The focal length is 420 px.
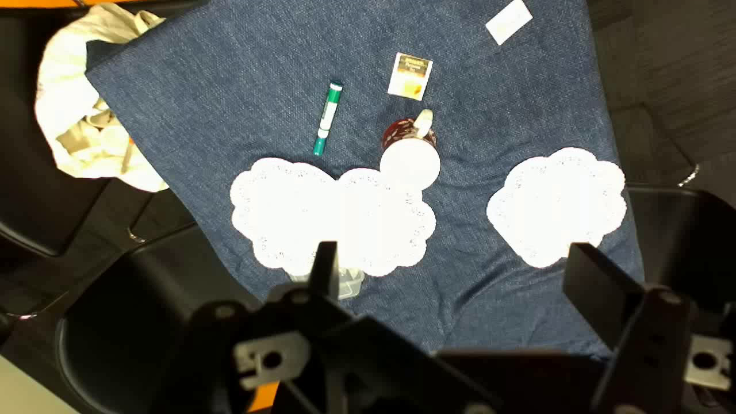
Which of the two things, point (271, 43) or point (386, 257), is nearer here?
point (271, 43)

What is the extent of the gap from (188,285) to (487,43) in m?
1.019

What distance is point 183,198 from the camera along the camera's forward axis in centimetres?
80.9

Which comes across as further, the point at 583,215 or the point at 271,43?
the point at 583,215

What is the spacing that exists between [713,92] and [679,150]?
0.203 m

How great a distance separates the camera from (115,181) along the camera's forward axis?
1.555 m

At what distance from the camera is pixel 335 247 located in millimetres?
146

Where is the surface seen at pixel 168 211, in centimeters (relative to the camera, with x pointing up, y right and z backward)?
(-1.3, -76.2, -158.6)

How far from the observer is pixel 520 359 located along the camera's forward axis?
95 mm

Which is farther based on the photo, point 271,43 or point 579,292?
point 271,43

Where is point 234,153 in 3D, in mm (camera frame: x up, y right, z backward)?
(98, -246, -757)

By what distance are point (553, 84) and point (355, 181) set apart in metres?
0.372

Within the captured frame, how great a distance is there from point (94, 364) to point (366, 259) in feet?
2.167

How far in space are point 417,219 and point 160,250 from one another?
74.4 centimetres

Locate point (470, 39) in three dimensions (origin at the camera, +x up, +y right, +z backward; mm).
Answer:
(258, 151, -647)

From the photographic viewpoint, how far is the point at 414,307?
3.152ft

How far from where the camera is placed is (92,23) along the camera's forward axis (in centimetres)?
80.8

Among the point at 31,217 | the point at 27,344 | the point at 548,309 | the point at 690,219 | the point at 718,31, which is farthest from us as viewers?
the point at 27,344

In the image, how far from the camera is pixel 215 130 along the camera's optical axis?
28.91 inches

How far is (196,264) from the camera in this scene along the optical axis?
117.5cm

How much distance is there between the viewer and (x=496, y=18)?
0.629 meters

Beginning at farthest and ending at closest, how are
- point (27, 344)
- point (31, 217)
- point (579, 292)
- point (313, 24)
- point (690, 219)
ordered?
point (27, 344), point (690, 219), point (31, 217), point (313, 24), point (579, 292)

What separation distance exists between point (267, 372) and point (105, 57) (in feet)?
2.425
